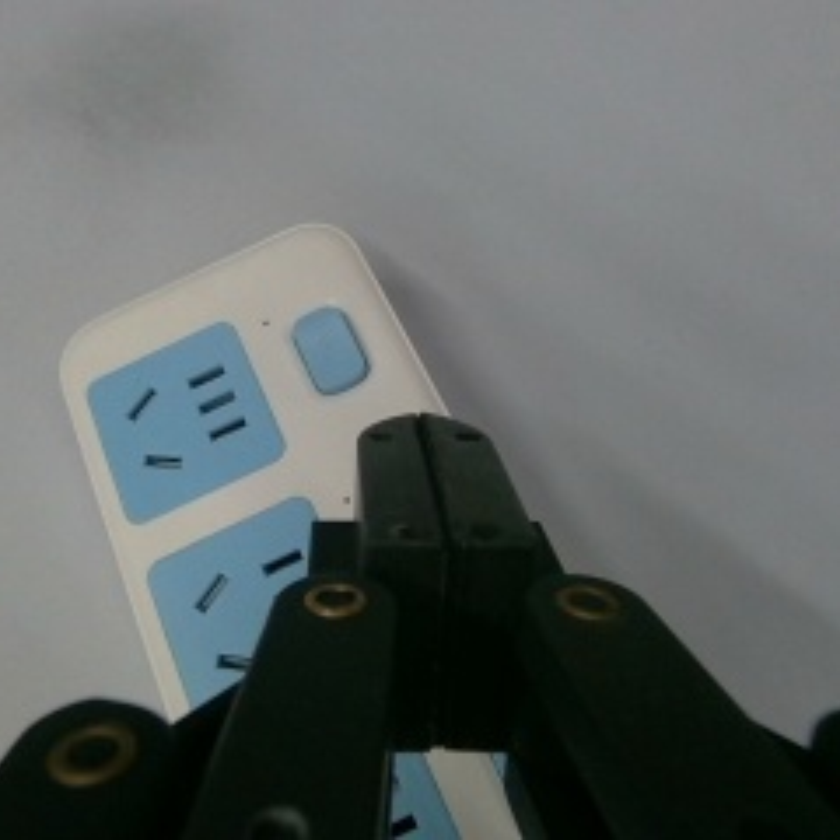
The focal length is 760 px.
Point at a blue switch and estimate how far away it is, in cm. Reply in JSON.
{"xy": [330, 344], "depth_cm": 15.3}
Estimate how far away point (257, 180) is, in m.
0.205
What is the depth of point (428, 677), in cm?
7.7
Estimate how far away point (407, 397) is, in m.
0.147
